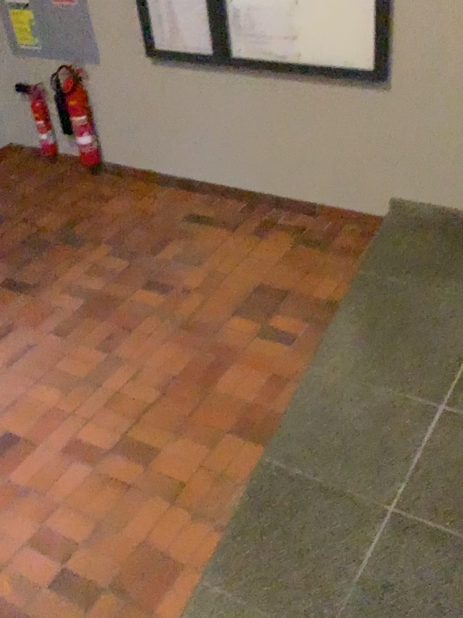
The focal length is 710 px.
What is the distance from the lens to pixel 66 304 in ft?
12.7

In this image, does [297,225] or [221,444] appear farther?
[297,225]

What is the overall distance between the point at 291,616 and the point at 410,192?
251 centimetres

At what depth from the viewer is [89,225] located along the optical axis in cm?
455

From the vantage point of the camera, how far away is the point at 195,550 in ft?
8.42

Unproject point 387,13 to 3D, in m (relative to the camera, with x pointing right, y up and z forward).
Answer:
(0.75, 1.42, 3.43)

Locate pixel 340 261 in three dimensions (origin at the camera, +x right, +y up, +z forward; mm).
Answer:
(612, 264, 3963)

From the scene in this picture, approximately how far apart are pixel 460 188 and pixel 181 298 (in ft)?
5.22

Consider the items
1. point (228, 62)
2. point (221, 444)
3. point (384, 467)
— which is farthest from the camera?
point (228, 62)

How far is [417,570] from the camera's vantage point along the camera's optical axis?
2.24 metres

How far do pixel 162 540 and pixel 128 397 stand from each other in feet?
2.65

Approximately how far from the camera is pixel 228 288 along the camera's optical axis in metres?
3.84

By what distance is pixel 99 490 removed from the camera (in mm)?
2831

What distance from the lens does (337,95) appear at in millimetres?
3814

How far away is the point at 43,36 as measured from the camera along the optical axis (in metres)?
4.87

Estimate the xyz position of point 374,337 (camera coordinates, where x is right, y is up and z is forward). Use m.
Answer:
(0.64, -0.13, 3.15)

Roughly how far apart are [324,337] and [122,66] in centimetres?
239

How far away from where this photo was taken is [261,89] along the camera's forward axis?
159 inches

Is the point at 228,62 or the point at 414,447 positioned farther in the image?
the point at 228,62

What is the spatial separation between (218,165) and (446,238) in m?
1.54

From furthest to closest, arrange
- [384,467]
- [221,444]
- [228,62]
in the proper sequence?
[228,62] → [221,444] → [384,467]

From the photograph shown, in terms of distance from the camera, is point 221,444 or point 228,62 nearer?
point 221,444

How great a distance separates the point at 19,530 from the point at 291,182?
2562 millimetres
